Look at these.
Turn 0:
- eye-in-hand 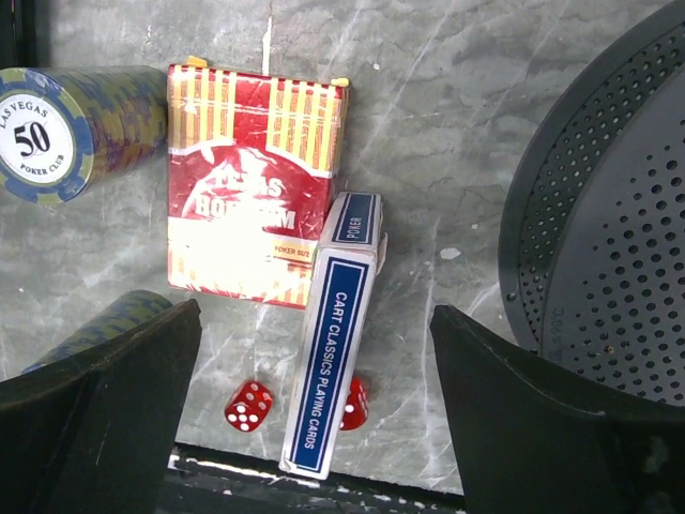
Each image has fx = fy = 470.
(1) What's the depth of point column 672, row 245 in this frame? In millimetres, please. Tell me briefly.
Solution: 123 mm.
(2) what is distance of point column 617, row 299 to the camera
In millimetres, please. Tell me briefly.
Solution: Roughly 130 mm.
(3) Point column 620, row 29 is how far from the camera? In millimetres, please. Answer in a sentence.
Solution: It's roughly 165 mm from the lens.
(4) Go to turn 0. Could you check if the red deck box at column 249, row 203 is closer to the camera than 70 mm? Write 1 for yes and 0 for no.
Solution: 0
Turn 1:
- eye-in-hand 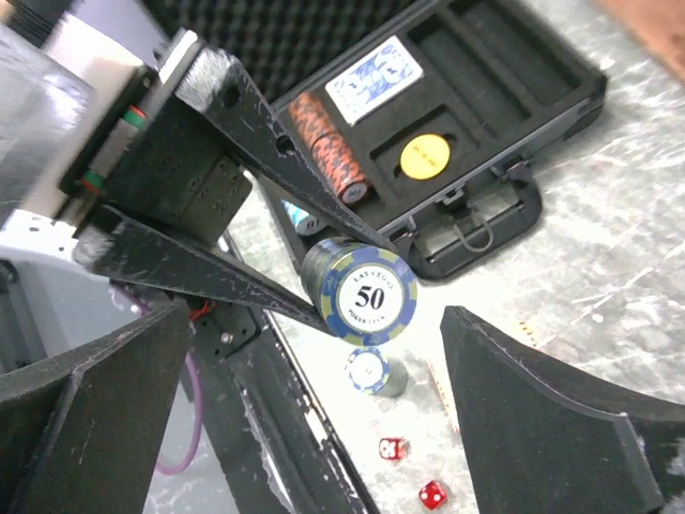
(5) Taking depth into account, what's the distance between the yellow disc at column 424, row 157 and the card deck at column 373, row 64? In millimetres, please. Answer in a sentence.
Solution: The distance is about 125 mm.
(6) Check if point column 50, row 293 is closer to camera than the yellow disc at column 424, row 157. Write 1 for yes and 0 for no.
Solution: 0
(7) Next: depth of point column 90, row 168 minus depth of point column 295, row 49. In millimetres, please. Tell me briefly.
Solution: -393 mm.
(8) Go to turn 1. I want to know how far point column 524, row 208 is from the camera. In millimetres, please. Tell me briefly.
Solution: Approximately 430 mm.
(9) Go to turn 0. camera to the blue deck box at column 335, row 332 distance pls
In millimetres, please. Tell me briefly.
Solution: 146 mm or so.
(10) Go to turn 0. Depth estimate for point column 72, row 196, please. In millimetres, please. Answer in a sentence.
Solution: It's roughly 140 mm from the lens.
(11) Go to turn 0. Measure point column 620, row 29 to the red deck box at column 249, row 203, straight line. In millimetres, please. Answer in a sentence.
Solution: The distance is about 148 mm.
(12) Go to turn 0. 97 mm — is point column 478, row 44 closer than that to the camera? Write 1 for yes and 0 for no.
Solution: 0
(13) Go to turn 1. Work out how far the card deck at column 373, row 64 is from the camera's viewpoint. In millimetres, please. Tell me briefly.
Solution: Maybe 502 mm.
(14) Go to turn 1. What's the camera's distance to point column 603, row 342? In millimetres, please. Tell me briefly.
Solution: About 394 mm from the camera.
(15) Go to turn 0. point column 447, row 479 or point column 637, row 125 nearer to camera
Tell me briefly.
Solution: Going with point column 637, row 125.
